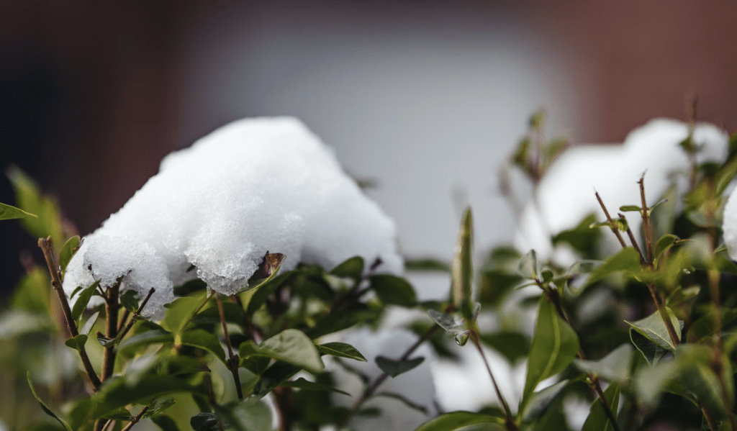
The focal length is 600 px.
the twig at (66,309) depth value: 24.9 centimeters.
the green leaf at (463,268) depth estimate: 30.2 centimeters.
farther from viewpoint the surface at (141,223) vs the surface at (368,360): The surface at (368,360).
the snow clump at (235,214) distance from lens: 27.5 centimeters.
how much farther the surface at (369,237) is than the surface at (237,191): 6.4 centimeters.
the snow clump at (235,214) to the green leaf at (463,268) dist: 11.6 centimeters.
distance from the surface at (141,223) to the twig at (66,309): 5.4 centimeters.
